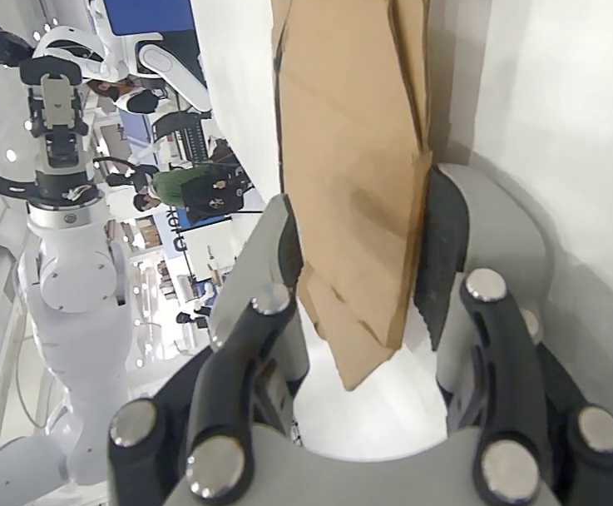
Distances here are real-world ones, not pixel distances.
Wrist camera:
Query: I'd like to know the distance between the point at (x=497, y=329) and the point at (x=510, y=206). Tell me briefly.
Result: Around 30 millimeters, point to point.
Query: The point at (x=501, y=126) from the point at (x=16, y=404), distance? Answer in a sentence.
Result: The distance is about 6520 millimeters.
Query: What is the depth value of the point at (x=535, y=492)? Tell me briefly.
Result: Estimated at 55 millimeters.
